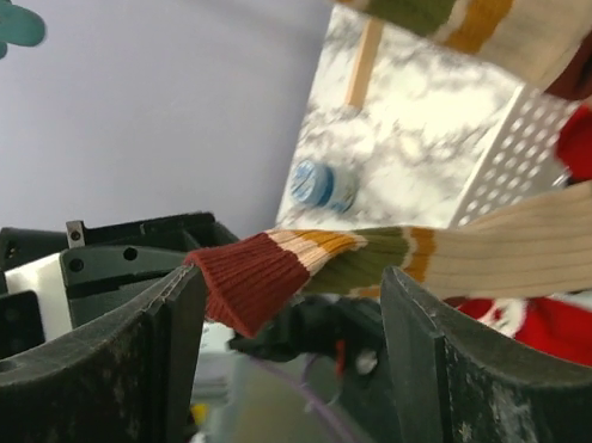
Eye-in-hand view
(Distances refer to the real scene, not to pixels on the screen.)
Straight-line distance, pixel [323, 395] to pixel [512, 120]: four hundred forty-six millimetres.
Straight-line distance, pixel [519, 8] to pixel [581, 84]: forty-nine millimetres.
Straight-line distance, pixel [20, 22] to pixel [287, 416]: six hundred fifty-three millimetres.
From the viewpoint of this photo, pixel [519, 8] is one hundred seventy-three millimetres away.
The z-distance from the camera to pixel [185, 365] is one hundred twenty-six millimetres.
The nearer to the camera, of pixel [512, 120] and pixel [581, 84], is pixel [581, 84].
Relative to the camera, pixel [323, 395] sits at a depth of six hundred forty-three millimetres.
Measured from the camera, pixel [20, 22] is one hundred eighty-four millimetres away.
